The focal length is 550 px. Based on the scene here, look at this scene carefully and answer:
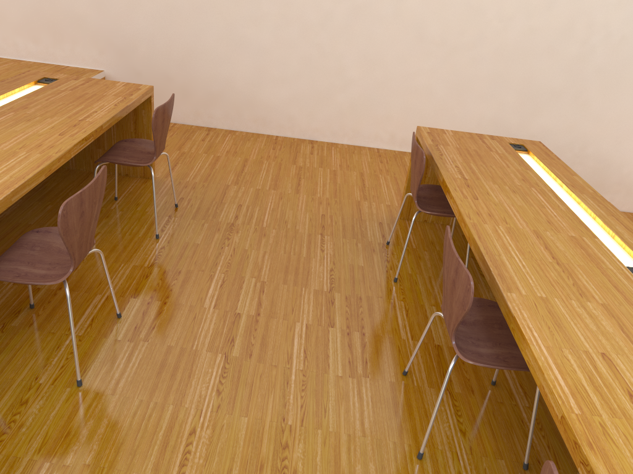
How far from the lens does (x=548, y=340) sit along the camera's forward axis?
1.47m

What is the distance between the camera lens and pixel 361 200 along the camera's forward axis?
372cm

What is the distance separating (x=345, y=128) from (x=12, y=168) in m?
3.12

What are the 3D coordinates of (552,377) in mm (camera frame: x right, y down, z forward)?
(576, 342, 1334)

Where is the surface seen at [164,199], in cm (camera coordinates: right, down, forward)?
(-93, -23, 337)

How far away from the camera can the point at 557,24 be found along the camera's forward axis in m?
4.33

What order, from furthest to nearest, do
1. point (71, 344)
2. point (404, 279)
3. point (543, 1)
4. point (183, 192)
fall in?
1. point (543, 1)
2. point (183, 192)
3. point (404, 279)
4. point (71, 344)

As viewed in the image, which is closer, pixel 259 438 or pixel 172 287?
pixel 259 438

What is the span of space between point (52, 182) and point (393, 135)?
274cm

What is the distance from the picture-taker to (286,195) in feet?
12.0

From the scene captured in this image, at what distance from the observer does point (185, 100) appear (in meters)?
4.67

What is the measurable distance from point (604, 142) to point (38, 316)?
4572 millimetres

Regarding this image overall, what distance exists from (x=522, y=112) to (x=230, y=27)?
2525 mm

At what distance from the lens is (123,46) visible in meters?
4.48

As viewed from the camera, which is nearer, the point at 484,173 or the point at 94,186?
the point at 94,186

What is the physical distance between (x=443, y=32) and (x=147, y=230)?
287cm

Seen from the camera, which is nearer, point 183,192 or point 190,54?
point 183,192

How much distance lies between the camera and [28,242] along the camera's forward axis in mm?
2020

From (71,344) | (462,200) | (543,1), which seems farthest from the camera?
(543,1)

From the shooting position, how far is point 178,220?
3.14m

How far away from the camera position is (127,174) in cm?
361

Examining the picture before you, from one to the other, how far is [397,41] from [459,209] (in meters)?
2.64

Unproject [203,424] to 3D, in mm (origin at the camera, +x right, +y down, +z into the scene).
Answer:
(-379, 633, 1844)
